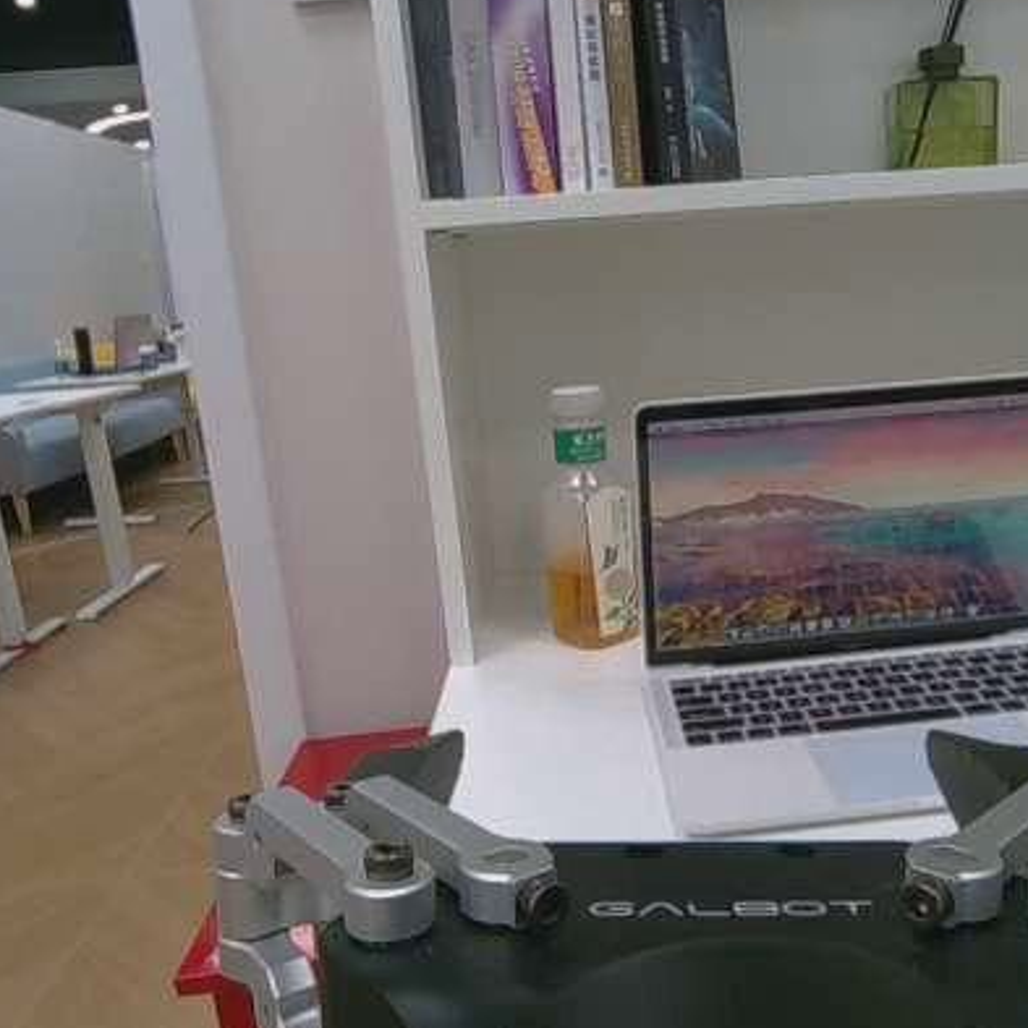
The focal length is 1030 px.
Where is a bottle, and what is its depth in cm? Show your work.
Location: (584, 508)
Edge pixels: (582, 387), (595, 648)
Size in pixels = sqrt((595 - 582)^2 + (648 - 387)^2) = 261 px
Physical size: about 20.1 cm
Depth = focal length * physical size / size in pixels = 1030 * 20.1 / 261 = 79.3 cm
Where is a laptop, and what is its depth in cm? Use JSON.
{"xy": [854, 553], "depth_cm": 69.8}
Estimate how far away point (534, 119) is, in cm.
76.1
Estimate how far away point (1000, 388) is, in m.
0.62
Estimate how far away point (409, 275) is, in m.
0.70
